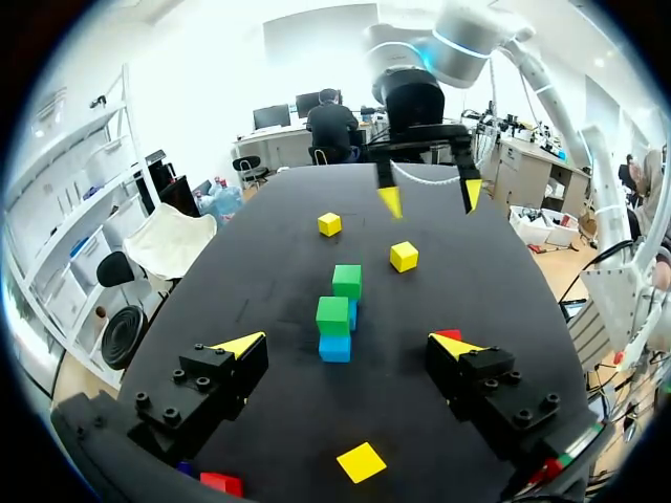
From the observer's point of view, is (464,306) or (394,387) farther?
(464,306)

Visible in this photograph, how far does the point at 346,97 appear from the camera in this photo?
7.792ft

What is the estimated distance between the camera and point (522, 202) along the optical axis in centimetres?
147.5

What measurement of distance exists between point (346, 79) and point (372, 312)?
3068mm

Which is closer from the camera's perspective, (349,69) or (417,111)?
(417,111)

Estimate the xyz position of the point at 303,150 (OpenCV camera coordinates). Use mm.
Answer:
(-611, -1537, 2902)

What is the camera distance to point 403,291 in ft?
0.980

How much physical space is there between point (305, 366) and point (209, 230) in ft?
4.183

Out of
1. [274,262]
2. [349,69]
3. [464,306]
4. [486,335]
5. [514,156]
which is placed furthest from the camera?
[349,69]

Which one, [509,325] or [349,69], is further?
[349,69]

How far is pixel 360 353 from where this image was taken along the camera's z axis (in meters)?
0.234

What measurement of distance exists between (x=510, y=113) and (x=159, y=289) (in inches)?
120.19

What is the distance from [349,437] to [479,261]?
0.324 m

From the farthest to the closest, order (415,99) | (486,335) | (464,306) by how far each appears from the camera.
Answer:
(464,306) → (486,335) → (415,99)

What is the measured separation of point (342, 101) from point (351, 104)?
14.0 cm

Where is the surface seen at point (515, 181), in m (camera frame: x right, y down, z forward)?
(1.451, -0.639, 1.399)

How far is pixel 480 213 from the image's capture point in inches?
17.34

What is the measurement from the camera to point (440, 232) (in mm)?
396

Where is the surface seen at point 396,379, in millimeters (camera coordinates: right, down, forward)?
(54, 132, 205)

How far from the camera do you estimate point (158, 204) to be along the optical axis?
3.462 ft

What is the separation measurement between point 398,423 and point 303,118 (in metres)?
3.192

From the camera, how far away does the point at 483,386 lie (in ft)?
0.169

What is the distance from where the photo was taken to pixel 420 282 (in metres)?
0.308
